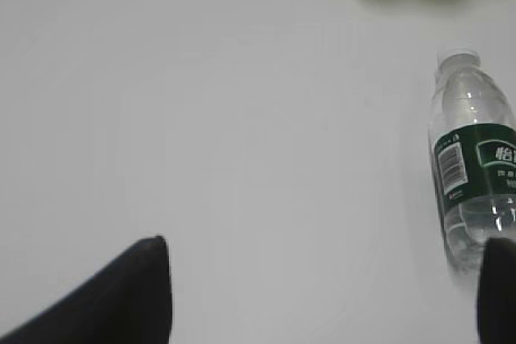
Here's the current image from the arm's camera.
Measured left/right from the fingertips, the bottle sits 10.3 cm to the right.
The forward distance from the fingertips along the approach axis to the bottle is 21.6 cm.
